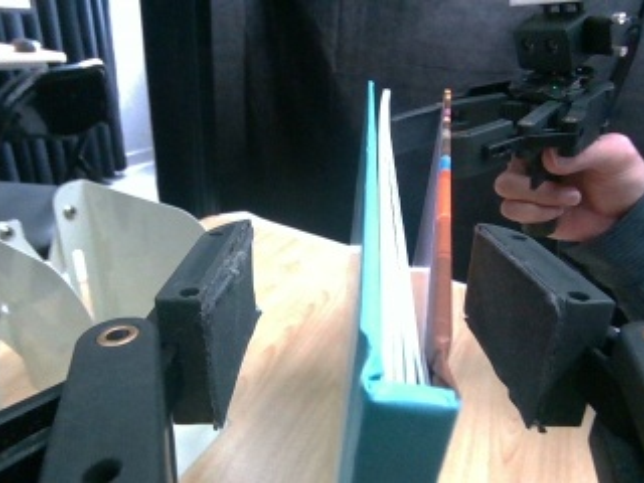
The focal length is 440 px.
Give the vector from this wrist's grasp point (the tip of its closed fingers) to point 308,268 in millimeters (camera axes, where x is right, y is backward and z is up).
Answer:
(-27, -455, -28)

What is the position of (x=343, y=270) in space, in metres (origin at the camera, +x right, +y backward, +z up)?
(0.028, -0.572, -0.038)

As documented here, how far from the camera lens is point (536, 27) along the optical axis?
11.14 inches

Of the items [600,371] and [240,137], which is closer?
[600,371]

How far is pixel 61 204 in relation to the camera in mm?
315

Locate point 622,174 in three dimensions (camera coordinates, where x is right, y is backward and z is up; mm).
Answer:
(215, -311, 48)

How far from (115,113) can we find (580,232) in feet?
7.974

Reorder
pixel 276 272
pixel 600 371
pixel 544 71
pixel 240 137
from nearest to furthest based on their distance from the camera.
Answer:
pixel 600 371, pixel 544 71, pixel 276 272, pixel 240 137

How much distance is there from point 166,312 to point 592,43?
1.006ft

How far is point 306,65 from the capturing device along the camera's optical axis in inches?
54.36

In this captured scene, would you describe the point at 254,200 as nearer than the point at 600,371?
No

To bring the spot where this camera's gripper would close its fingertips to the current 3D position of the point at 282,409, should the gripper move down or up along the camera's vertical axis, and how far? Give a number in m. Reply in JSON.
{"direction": "down", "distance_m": 0.132}

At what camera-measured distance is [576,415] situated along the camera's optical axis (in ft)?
0.250

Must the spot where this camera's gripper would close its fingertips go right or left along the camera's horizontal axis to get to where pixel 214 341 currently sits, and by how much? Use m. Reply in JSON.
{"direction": "left", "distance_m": 0.028}

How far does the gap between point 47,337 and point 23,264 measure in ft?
0.178

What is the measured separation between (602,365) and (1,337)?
0.362 metres

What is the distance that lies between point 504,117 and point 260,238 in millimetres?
407

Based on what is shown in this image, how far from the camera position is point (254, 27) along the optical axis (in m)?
1.429

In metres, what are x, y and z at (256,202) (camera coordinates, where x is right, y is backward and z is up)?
(-0.247, -1.653, 0.148)

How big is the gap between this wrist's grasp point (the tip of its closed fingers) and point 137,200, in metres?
0.235

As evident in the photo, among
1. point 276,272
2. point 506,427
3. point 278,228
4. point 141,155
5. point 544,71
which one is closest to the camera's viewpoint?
point 544,71

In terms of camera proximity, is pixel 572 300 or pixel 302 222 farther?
pixel 302 222

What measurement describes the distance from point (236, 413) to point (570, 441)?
27.2 centimetres

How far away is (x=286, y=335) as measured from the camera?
17.62 inches

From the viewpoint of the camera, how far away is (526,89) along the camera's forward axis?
294 millimetres

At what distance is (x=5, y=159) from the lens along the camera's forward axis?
1.736m

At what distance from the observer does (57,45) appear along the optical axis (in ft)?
6.009
